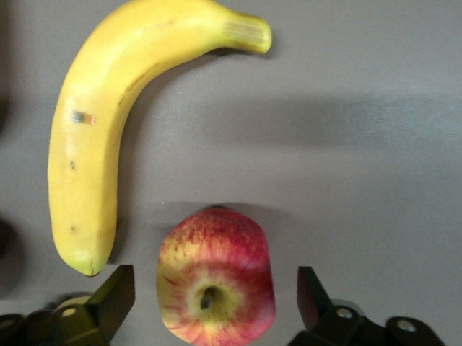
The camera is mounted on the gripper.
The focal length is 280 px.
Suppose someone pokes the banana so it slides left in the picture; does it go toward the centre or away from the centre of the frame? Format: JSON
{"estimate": "away from the centre"}
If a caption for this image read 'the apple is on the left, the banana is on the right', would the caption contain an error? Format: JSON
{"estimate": "yes"}
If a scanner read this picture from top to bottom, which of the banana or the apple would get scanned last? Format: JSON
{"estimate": "the apple"}
